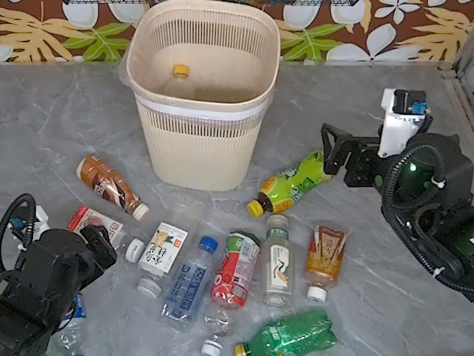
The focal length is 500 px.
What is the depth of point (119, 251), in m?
0.90
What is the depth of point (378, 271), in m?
0.91
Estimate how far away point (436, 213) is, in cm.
55.2
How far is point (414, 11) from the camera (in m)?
1.14
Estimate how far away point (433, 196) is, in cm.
54.2
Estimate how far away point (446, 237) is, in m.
0.55
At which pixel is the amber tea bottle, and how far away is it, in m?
(326, 245), 0.876 m
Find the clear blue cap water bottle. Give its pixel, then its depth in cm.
(183, 298), 82.1 cm
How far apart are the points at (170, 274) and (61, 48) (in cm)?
64.1
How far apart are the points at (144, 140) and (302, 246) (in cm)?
35.2
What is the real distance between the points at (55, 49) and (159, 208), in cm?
50.8
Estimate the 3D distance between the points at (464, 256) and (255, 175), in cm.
52.6
